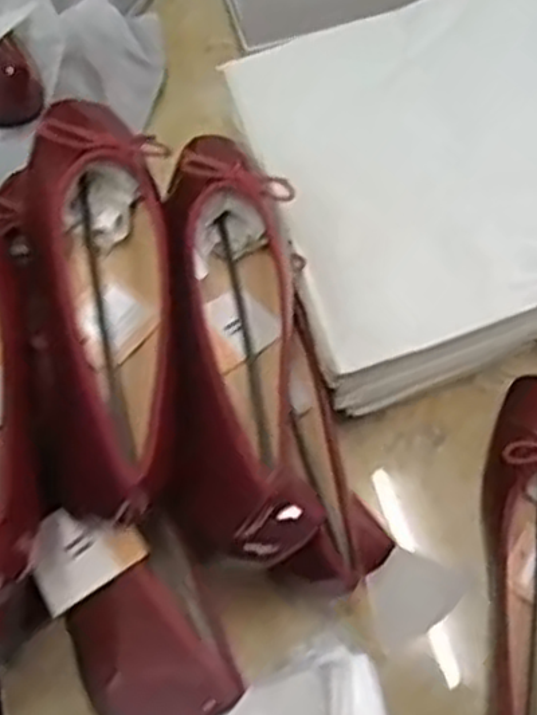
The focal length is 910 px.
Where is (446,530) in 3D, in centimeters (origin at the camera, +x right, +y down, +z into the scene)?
(12.3, 11.8, 64.0)

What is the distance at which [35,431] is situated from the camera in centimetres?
45.9

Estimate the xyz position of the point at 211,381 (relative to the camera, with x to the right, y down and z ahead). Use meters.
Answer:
(-0.030, 0.012, 0.491)

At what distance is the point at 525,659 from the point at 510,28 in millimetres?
416

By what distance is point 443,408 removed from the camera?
65.9 cm

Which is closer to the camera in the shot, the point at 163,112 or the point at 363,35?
the point at 363,35

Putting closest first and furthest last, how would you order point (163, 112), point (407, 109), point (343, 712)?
point (343, 712)
point (407, 109)
point (163, 112)

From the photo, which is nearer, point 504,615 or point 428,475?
point 504,615

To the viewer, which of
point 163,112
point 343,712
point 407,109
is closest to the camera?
point 343,712

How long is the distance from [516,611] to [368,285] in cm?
22.4

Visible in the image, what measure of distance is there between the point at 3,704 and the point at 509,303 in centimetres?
41.2

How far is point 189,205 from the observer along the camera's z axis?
0.528 m

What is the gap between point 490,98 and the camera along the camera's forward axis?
0.616 m

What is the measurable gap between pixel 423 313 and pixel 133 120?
1.046ft

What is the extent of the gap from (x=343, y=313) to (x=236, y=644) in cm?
22.4

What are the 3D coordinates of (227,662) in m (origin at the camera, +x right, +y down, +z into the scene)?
(-0.018, 0.144, 0.463)

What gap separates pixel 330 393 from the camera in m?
0.594

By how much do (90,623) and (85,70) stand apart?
1.451 ft

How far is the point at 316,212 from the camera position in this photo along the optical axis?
0.605 meters

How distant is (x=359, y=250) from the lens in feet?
1.967

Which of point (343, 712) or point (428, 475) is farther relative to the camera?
point (428, 475)

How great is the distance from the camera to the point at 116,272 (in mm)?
523

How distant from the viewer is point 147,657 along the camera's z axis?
47.3cm
